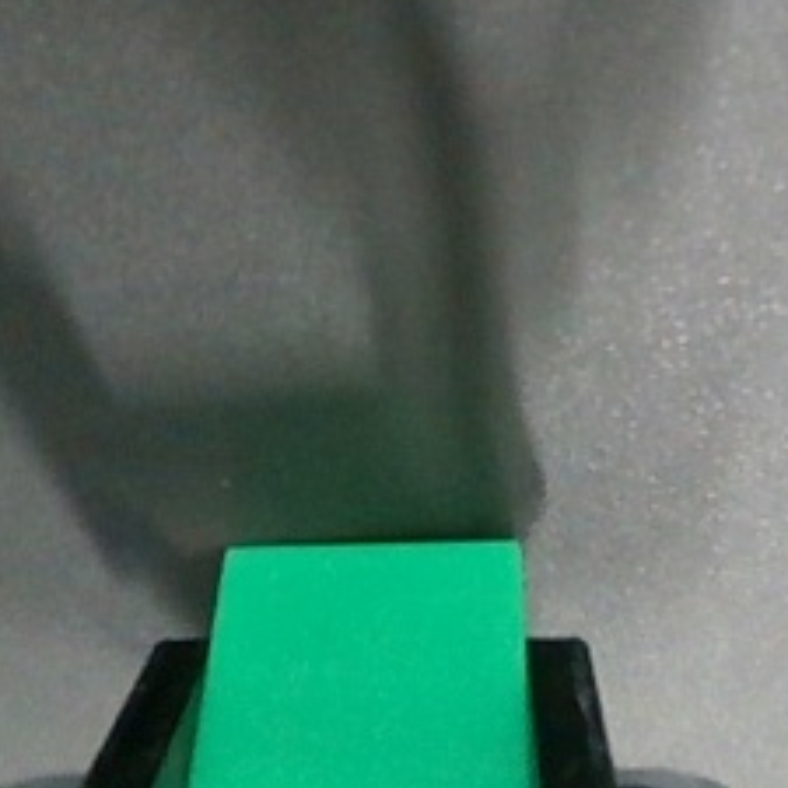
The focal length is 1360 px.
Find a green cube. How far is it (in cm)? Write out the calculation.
Location: (355, 761)
Edges: (192, 765), (532, 755)
Apparent size = √((532 - 192)² + (765 - 755)²) = 340 px
Actual size ≈ 3.4 cm
Depth = focal length · actual size / apparent size = 1360 · 3.4 / 340 = 13.6 cm
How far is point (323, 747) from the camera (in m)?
0.137
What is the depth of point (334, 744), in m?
0.137
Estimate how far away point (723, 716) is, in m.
0.184
